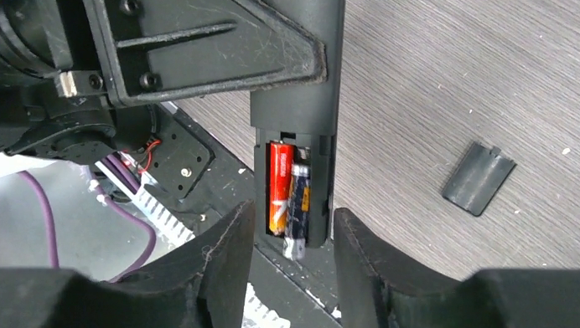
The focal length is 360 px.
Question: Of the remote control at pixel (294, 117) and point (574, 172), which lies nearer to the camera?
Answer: the remote control at pixel (294, 117)

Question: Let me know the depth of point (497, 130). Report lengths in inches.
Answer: The camera is 12.0 in from point (497, 130).

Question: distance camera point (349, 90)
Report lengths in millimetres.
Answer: Roughly 346 mm.

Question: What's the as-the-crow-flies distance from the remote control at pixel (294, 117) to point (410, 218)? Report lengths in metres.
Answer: Roughly 0.225 m.

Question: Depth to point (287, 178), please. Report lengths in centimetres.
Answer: The depth is 16.2 cm.

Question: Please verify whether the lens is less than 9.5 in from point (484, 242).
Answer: no

